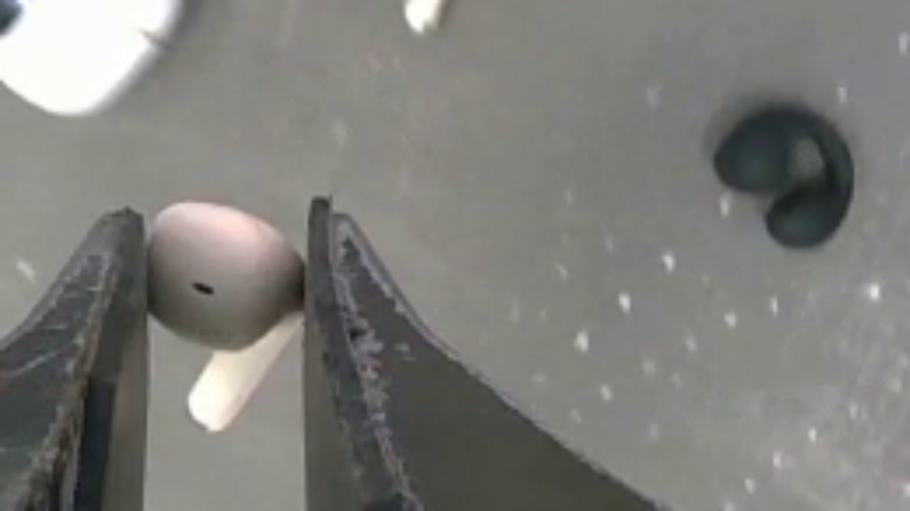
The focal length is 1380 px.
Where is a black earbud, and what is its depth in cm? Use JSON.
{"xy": [778, 152], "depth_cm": 25.4}
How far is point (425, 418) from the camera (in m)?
0.090
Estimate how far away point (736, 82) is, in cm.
26.5
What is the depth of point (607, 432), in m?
0.273
